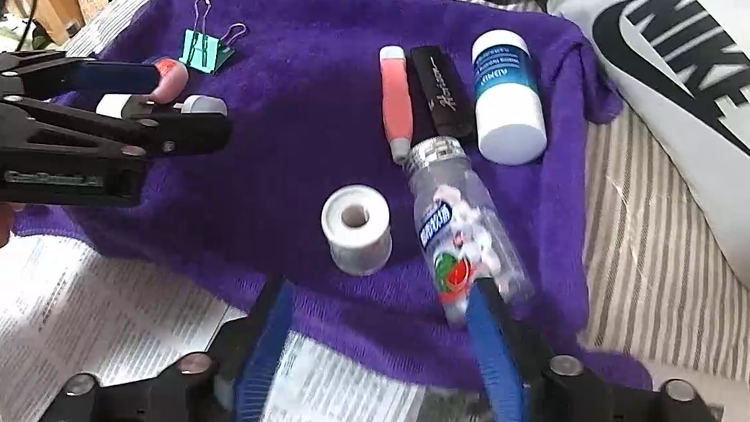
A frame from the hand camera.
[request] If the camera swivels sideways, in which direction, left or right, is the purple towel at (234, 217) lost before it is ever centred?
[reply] right
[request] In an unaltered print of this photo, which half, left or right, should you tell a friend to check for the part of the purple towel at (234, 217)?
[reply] left
